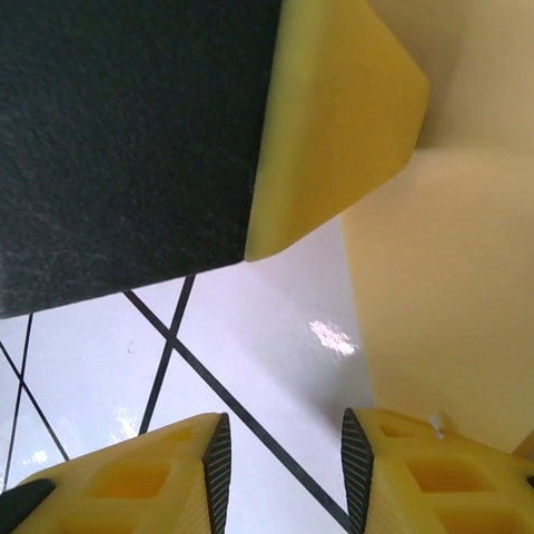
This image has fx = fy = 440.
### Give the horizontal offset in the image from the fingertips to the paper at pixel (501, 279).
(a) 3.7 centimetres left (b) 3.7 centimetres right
(b)

